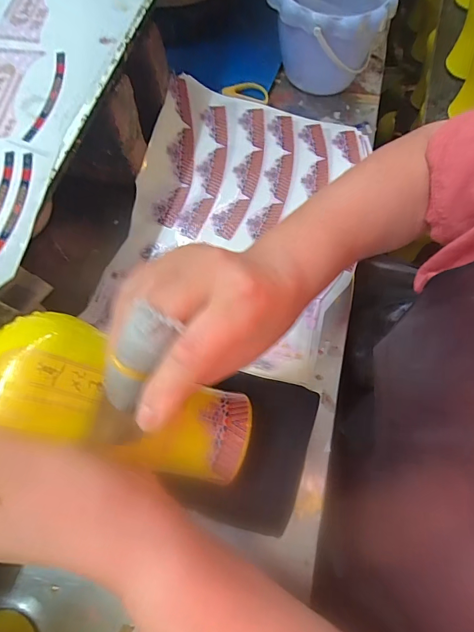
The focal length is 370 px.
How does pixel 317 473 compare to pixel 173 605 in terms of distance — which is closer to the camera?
pixel 173 605

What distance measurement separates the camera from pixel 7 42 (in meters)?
0.388

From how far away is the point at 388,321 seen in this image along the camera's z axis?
1.416ft

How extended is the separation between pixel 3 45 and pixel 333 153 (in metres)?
0.369

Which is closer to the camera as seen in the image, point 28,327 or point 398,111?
point 28,327

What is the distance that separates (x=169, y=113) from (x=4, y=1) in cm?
17.4

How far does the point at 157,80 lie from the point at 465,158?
35.3 centimetres

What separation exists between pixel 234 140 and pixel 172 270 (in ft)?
1.245

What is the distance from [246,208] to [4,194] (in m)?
0.246

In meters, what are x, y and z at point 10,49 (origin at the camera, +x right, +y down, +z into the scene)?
(-0.206, -0.247, 0.384)

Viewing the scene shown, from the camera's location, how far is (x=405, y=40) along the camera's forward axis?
113.8cm

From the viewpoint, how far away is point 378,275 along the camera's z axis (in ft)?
1.594

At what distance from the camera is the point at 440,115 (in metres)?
0.645

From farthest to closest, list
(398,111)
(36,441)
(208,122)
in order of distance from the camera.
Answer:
(398,111), (208,122), (36,441)

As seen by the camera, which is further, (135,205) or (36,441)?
(135,205)

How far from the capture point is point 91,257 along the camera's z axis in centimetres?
45.4

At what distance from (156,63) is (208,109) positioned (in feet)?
0.315

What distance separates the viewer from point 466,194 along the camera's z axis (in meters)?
0.269

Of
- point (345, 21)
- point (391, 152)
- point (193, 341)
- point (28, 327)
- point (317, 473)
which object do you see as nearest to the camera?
point (193, 341)

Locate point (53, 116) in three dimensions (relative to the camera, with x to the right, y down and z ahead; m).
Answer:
(-0.155, -0.171, 0.351)

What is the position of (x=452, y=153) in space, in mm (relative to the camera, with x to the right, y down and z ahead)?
(168, -125, 274)

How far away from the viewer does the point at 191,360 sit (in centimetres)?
17.7

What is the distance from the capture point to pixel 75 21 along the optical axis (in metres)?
0.397
